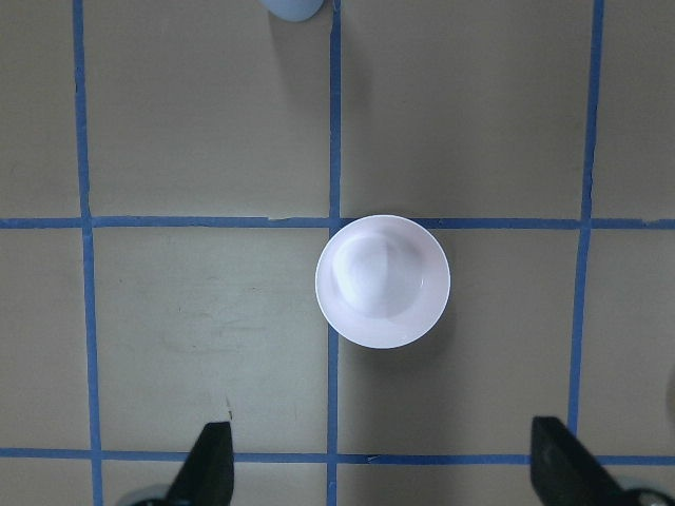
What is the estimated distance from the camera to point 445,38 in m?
0.45

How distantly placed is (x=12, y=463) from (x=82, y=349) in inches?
5.73

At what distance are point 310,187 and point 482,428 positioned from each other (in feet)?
0.97

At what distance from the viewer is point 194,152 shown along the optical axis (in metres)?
0.47

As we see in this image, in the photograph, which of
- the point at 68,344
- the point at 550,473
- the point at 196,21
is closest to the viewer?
the point at 550,473

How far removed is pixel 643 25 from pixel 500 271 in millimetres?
261

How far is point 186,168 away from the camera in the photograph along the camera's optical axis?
18.35 inches

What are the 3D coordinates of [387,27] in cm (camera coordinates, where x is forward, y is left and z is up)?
(45.1, -4.2, 20.8)

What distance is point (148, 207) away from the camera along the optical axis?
47.0 cm

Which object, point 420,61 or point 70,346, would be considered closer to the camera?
point 420,61

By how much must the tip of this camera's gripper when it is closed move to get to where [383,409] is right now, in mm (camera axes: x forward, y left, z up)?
(326, -29, -99)

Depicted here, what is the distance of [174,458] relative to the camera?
0.49m

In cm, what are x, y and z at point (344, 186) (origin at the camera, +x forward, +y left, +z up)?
(46.6, -0.2, 6.3)

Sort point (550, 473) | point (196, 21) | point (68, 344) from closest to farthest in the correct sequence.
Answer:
point (550, 473) < point (196, 21) < point (68, 344)

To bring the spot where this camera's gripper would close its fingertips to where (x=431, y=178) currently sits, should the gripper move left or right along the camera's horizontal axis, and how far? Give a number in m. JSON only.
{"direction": "right", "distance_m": 0.074}

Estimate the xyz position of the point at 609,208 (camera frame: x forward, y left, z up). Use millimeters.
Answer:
(465, -255, 42)

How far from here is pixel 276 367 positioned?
0.48 metres

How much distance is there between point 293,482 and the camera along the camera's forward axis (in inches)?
19.51

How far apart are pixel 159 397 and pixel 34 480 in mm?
161

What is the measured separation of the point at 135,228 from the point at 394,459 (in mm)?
344

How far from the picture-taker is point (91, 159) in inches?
18.36

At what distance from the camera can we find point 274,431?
49.1cm

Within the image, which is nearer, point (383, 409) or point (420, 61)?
point (420, 61)

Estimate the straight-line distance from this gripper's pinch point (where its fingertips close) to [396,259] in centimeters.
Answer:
31.5

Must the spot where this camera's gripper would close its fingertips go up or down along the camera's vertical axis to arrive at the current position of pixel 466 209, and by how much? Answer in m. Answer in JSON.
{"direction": "up", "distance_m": 0.100}

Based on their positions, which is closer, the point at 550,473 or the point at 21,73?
the point at 550,473

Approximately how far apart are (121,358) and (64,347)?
5.8cm
